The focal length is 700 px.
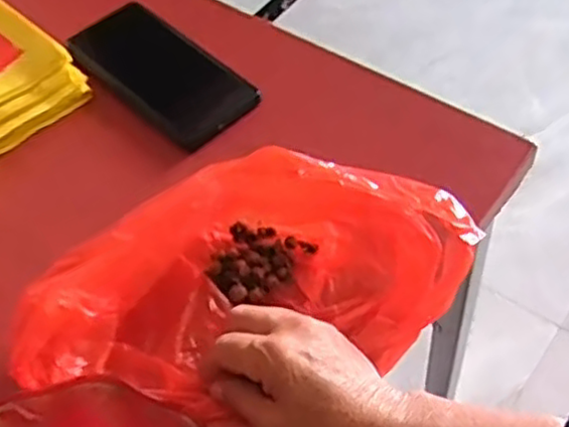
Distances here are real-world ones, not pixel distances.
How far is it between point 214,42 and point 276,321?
0.29m

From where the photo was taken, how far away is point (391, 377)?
1.00m

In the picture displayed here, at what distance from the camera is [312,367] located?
0.36 meters

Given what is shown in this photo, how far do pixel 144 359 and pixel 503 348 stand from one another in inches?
29.89

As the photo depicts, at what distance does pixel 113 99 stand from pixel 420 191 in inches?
10.32

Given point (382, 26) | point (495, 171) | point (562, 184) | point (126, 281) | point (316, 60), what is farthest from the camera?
point (382, 26)

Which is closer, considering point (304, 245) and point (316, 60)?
point (304, 245)

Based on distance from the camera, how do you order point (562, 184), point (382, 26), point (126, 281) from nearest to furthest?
point (126, 281) → point (562, 184) → point (382, 26)

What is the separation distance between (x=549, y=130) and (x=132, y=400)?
1.09m

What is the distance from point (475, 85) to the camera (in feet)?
4.39

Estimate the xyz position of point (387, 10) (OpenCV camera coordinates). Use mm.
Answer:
(211, -409, 1462)

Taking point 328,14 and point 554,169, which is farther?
point 328,14

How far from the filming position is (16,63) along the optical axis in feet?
1.84

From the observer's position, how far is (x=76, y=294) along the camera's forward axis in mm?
404

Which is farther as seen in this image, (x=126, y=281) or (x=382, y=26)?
(x=382, y=26)

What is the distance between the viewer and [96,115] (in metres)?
0.56

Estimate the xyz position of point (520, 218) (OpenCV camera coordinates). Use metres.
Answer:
(0.393, 0.007, 1.144)

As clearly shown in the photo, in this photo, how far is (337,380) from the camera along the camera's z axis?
36.0 centimetres

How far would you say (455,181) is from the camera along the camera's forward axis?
0.52 m

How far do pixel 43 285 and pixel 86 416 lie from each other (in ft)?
0.25

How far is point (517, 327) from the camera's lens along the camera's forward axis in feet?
3.39

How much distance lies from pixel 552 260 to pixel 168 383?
826 mm

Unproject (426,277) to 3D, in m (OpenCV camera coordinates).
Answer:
(0.089, 0.040, 0.435)
